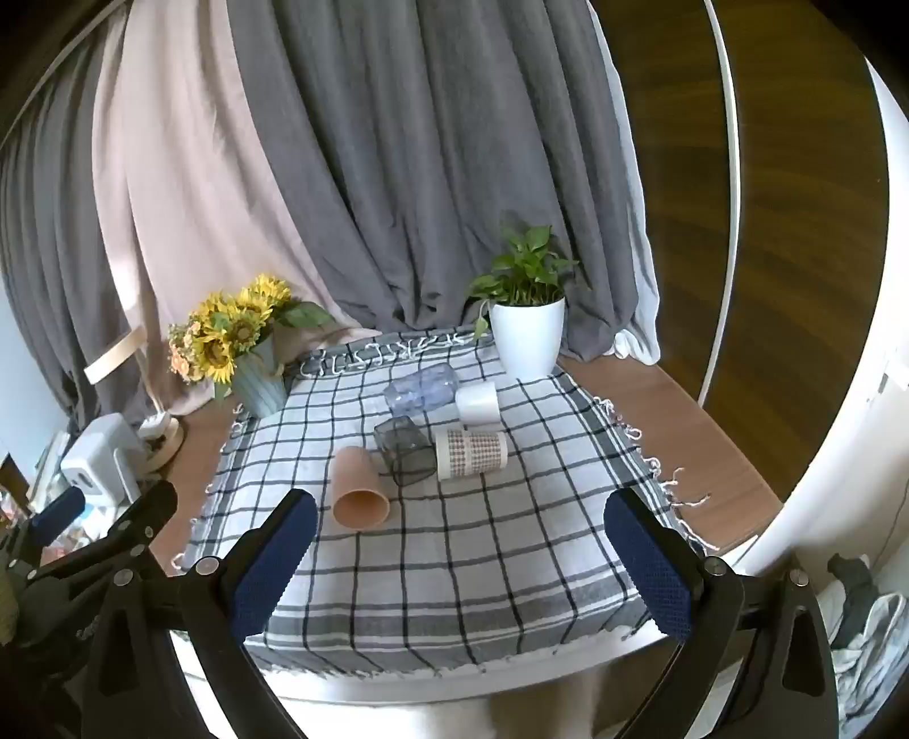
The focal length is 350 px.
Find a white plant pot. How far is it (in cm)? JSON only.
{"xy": [528, 335], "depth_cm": 59.2}
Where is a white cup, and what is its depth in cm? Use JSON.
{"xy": [478, 401], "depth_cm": 53.7}
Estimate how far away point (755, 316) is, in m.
0.357
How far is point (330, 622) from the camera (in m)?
0.316
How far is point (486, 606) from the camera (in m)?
0.324
